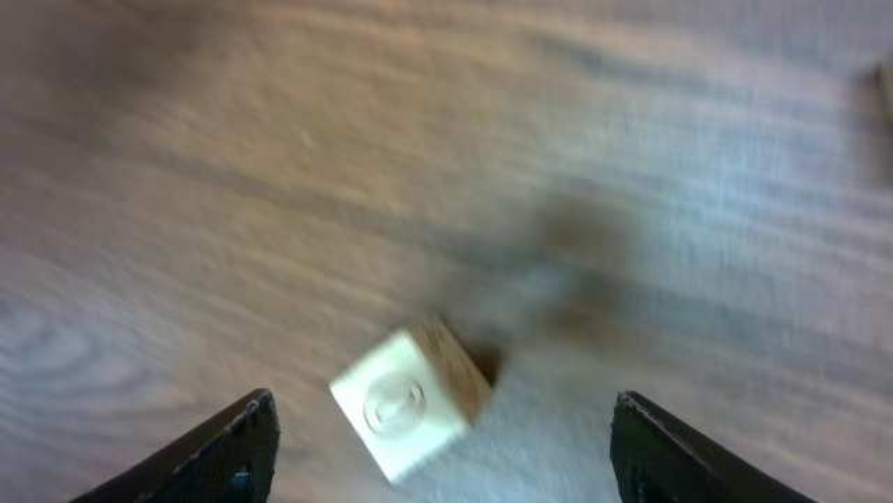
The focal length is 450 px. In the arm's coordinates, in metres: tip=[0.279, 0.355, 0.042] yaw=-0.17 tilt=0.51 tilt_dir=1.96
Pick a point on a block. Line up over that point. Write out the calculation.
Block: at (410, 393)
Spot straight below the gripper: (487, 360)
Offset right in the image ≈ -0.015 m
Offset up in the image ≈ -0.004 m
Image right, in the arm's axes = (cos(yaw), sin(yaw)) = (cos(-0.17), sin(-0.17)) = (0.986, -0.169)
Image up, in the arm's axes = (-sin(yaw), cos(yaw)) = (0.169, 0.986)
Move = offset right × image right + offset up × image up = -0.015 × (0.986, -0.169) + (-0.004) × (0.169, 0.986) = (-0.015, -0.001) m
Goal = tip + move = (0.279, 0.355) + (-0.015, -0.001) = (0.264, 0.354) m
Length of the move = √((-0.015)² + (-0.001)²) = 0.015 m
Lined up before moving (within 0.02 m)? 0.015 < 0.02, so yes
